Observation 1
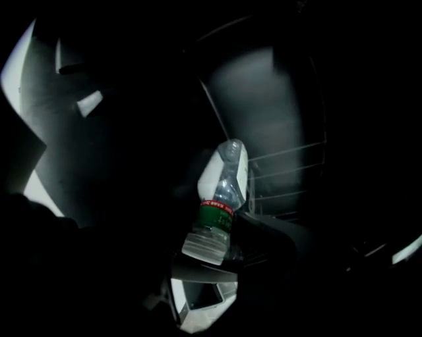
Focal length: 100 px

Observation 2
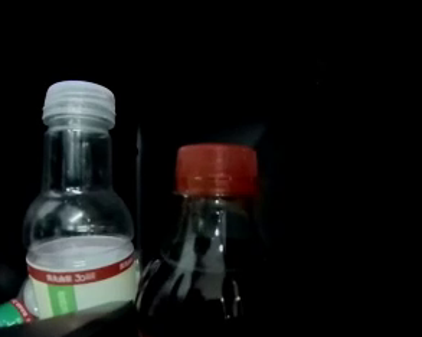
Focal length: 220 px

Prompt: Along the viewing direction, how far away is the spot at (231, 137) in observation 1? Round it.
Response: 11 inches.

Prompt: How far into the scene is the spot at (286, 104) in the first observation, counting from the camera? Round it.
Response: 7 inches.

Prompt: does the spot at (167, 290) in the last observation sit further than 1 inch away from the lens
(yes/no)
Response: Yes.

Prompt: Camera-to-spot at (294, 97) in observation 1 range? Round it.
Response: 7 inches.

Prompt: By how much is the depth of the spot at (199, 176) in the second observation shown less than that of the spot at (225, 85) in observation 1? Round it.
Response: 5 inches.

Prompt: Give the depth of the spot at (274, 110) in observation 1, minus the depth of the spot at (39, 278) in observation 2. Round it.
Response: 5 inches.

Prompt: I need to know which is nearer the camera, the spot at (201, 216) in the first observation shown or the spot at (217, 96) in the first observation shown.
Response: The spot at (201, 216) in the first observation shown.

